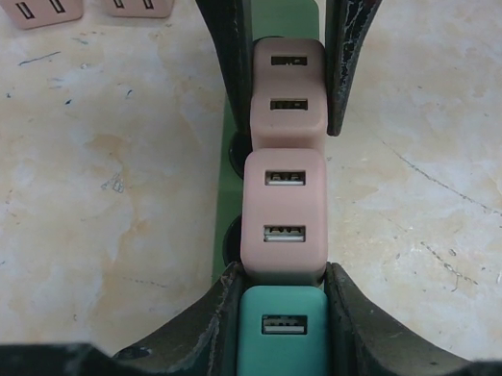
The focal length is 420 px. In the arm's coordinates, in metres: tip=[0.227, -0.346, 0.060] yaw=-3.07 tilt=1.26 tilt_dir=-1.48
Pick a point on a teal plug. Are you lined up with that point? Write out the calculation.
Teal plug: pixel (283, 356)
Where the gripper would land if it went straight down: (285, 275)
Gap right in the image: about 0.001 m
Gap up in the image: about -0.030 m
Image right, in the arm's axes = (cos(yaw), sin(yaw)) = (cos(-3.07), sin(-3.07)) = (-0.997, -0.072)
Image up, in the arm's axes = (-sin(yaw), cos(yaw)) = (0.072, -0.997)
Move = gap right * image right + gap up * image up = 0.001 * (-0.997, -0.072) + (-0.030) * (0.072, -0.997) = (-0.003, 0.030) m
New position = tip + move = (0.227, -0.346) + (-0.003, 0.030) = (0.224, -0.316) m
Length of the move = sqrt((-0.003)^2 + 0.030^2) = 0.030 m
Lined up (within 0.02 m)? 0.030 >= 0.02, so no
